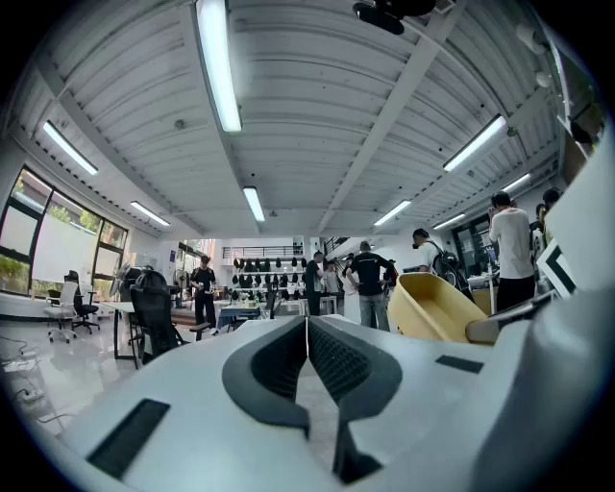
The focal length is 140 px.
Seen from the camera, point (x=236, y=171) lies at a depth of 2.04 meters.
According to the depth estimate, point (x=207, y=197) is 2.70 meters from the camera.
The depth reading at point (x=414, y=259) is 4.51 meters.
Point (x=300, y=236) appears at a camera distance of 4.91 meters.
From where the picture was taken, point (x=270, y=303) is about 1.95 meters away.
